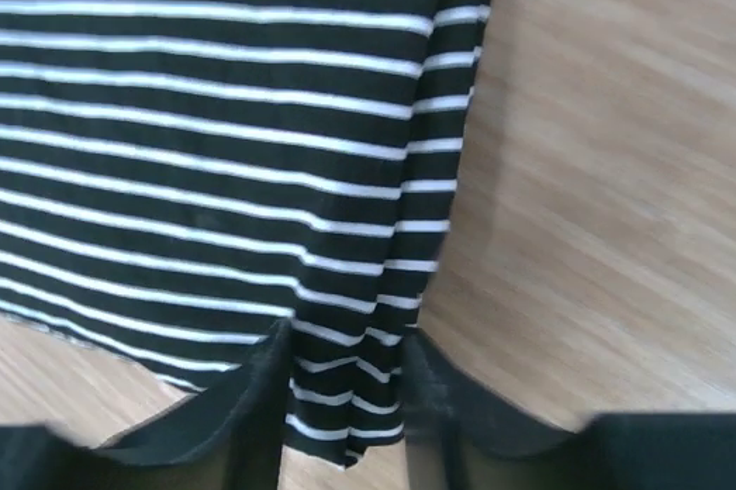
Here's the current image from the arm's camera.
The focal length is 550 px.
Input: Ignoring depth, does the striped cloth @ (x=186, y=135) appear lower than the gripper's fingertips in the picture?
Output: no
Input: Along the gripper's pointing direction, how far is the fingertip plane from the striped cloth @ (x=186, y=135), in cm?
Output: 5.0
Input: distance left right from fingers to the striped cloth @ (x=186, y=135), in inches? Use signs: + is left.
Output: +1.8
